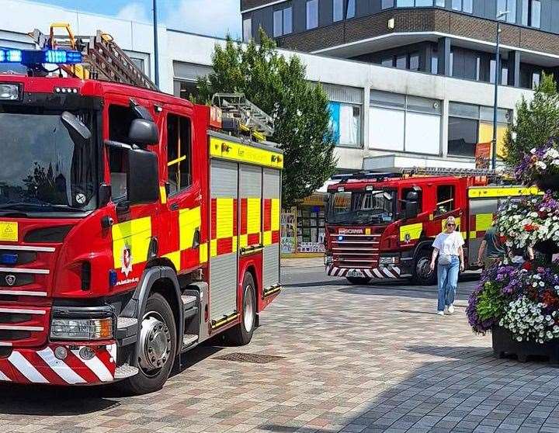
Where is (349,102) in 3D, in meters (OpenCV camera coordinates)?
(3.13, -5.10, 33.12)

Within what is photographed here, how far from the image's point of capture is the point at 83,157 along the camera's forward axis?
576cm

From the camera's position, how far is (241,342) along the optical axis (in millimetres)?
9508

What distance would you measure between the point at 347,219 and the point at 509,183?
6667 mm

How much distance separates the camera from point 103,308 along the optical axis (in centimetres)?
570

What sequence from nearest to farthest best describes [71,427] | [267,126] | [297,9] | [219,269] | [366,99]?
[71,427], [219,269], [267,126], [366,99], [297,9]

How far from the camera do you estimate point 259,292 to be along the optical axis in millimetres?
10125

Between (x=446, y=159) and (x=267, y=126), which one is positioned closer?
(x=267, y=126)

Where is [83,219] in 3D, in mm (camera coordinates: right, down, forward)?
(-1483, 26, 5629)

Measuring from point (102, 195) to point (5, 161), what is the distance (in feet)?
2.70

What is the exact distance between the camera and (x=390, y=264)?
1830 cm

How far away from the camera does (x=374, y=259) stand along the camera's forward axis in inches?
720

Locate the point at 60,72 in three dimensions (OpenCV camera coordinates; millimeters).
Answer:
(-1881, -1240, 6402)

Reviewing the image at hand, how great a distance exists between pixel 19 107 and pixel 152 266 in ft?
5.84

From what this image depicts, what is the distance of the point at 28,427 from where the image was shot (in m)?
5.63

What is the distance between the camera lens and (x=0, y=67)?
255 inches

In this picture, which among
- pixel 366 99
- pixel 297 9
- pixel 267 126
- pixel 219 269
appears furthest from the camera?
pixel 297 9

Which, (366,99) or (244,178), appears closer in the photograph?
(244,178)

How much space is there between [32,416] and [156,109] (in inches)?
112

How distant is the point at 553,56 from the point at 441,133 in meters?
11.2

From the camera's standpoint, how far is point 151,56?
2583 centimetres

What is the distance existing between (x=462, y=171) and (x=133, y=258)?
16.5 m

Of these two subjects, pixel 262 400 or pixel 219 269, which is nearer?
pixel 262 400
